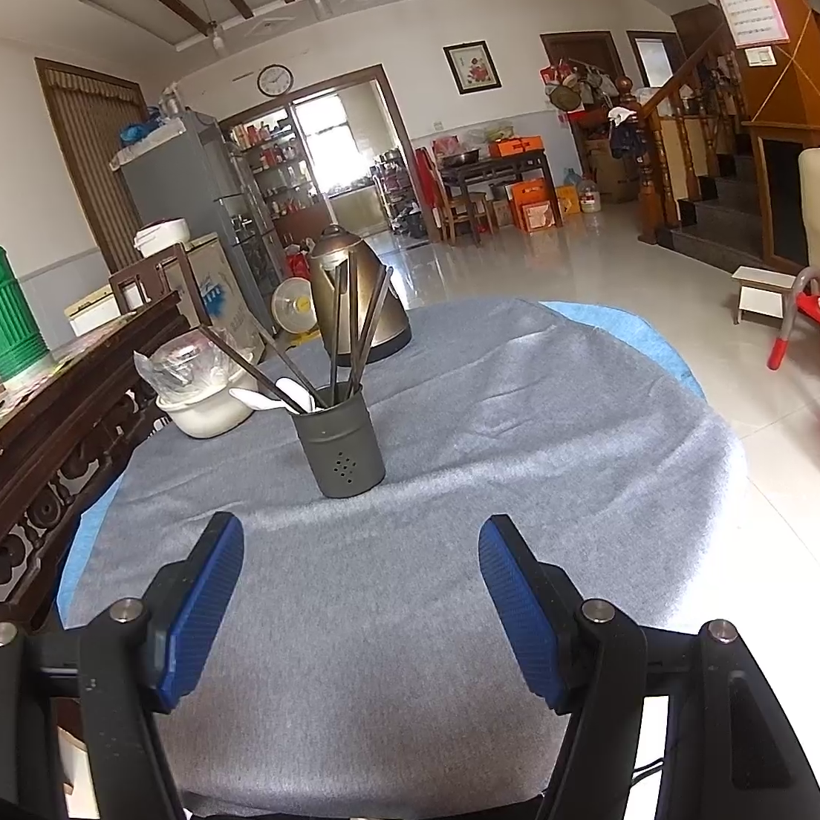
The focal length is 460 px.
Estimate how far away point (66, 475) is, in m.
0.630
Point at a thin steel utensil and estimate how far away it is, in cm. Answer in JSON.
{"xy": [368, 333], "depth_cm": 47.0}
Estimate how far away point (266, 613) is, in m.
0.369
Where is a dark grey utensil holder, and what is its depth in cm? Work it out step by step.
Location: (339, 440)
Edges: (308, 461), (375, 436)
Size in pixels = sqrt((375 - 308)^2 + (461 - 436)^2) = 72 px
Physical size: about 7.3 cm
Distance from the camera = focal length * physical size / size in pixels = 460 * 7.3 / 72 = 46.6 cm
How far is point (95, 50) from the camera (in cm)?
227.9
